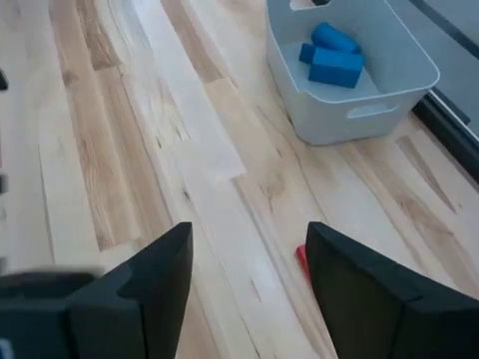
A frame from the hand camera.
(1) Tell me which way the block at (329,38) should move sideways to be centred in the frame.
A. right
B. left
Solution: B
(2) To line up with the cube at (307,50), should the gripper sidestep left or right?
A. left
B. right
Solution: B
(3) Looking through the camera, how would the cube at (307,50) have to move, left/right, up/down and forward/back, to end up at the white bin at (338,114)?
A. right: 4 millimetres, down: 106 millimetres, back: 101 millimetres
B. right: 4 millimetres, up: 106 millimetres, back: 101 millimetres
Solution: A
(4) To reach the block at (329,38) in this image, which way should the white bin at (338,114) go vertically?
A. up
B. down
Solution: A
